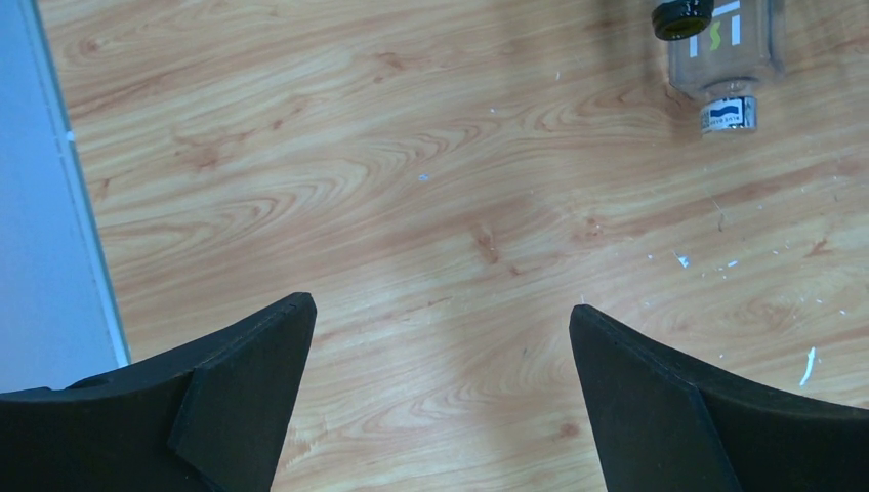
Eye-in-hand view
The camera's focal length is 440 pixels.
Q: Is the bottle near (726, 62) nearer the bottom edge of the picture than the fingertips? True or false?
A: False.
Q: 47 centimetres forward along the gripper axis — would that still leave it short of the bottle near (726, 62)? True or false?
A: false
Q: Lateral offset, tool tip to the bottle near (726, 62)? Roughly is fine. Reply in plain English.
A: To be in line with the bottle near (726, 62), the fingertips should slide 18 centimetres right.
